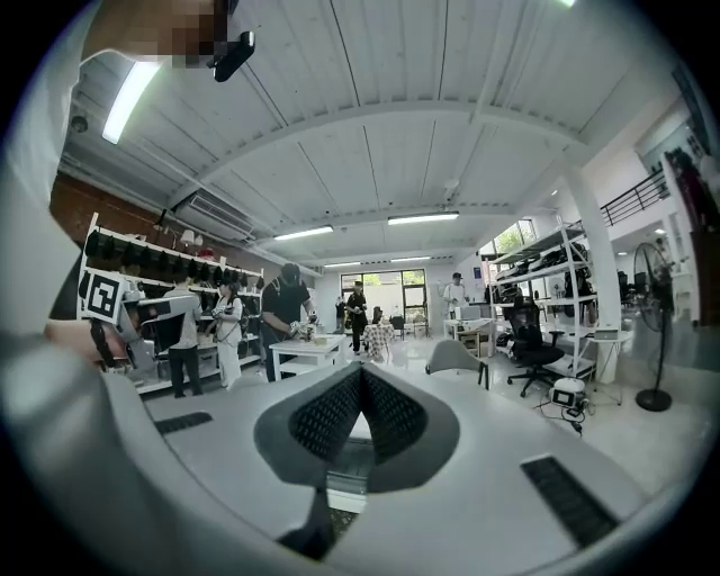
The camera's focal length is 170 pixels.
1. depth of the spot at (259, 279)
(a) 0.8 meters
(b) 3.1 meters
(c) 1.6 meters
b
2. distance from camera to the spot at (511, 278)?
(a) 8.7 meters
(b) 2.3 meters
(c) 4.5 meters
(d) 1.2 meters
b
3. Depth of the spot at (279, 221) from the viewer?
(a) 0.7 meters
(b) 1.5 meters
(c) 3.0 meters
c
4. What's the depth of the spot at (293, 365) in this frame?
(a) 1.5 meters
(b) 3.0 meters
a
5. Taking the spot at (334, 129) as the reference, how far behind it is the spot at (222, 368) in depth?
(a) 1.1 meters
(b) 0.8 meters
b
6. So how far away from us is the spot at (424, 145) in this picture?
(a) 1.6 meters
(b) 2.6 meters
a
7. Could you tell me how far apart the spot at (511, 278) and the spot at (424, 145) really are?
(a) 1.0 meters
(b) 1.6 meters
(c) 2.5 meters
c
